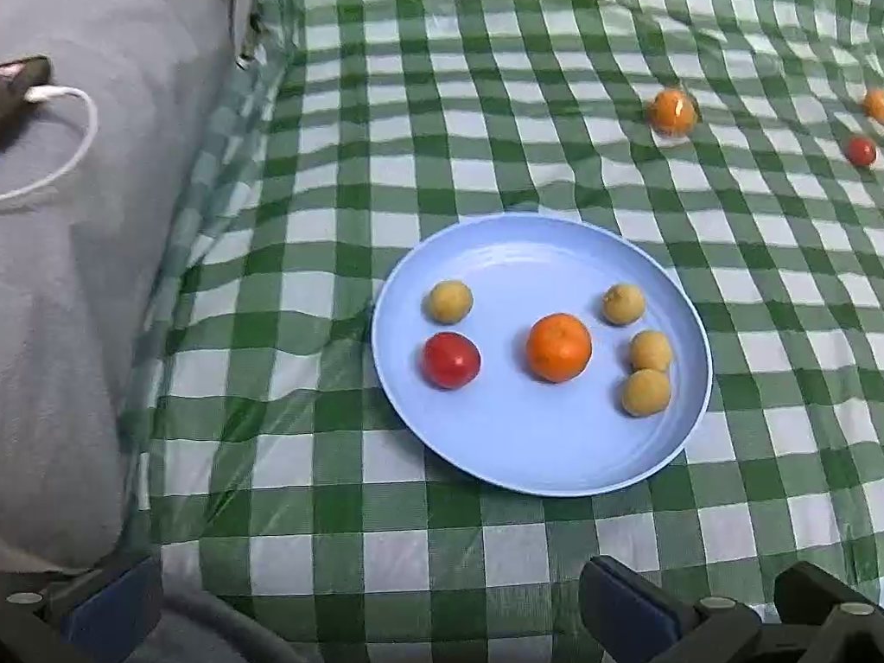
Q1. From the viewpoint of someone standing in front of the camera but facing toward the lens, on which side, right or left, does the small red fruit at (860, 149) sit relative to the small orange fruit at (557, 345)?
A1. left

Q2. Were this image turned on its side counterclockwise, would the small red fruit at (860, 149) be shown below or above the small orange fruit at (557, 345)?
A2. above

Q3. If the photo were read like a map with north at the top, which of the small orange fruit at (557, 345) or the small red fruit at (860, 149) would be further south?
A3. the small orange fruit

